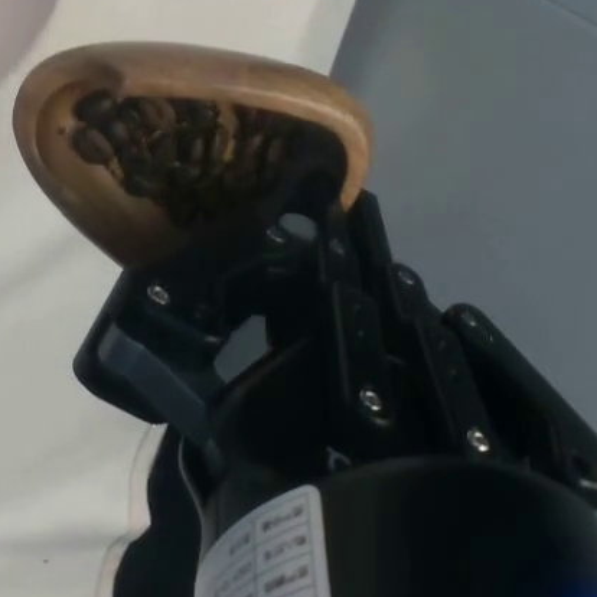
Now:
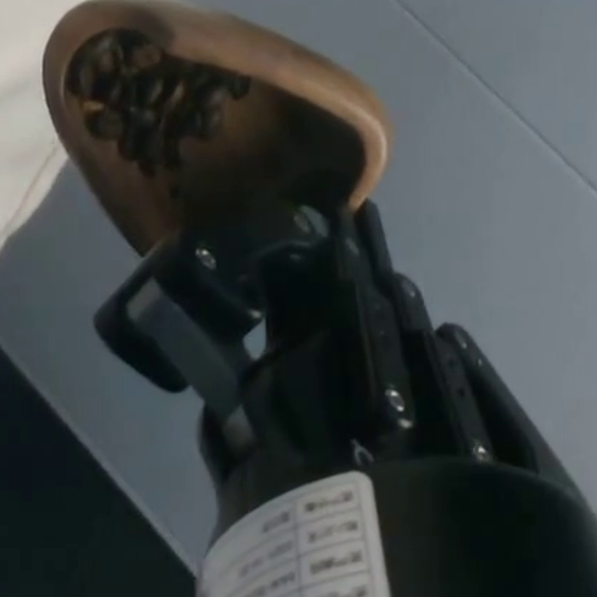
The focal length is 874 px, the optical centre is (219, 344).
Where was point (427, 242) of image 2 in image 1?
out of view
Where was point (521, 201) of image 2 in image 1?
out of view
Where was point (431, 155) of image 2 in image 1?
out of view
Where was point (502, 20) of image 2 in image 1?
out of view
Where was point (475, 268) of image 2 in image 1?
out of view
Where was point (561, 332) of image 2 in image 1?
out of view
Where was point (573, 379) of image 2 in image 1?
out of view
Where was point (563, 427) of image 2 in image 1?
out of view
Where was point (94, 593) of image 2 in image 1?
out of view
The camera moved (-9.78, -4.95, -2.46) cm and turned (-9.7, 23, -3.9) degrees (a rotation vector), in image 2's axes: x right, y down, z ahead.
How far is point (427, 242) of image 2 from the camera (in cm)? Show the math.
Same point in image 1: out of view, so can't triangulate
Depth by eye ≈ 114.9 cm
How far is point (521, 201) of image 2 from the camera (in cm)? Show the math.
Same point in image 1: out of view, so can't triangulate
Depth by eye ≈ 110.5 cm
